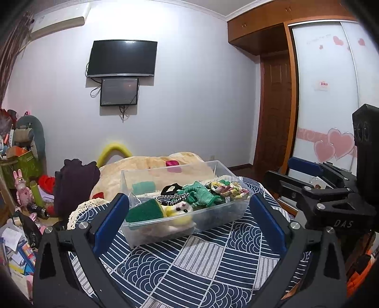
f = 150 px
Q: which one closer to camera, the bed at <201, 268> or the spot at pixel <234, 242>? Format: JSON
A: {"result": "bed at <201, 268>"}
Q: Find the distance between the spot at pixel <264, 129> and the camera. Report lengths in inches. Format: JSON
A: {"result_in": 82.9}
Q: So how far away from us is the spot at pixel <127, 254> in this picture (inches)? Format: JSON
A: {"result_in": 7.7}
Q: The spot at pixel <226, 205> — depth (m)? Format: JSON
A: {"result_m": 0.241}
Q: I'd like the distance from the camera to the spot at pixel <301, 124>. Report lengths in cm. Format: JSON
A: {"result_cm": 104.6}
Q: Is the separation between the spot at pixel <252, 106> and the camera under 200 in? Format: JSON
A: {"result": true}
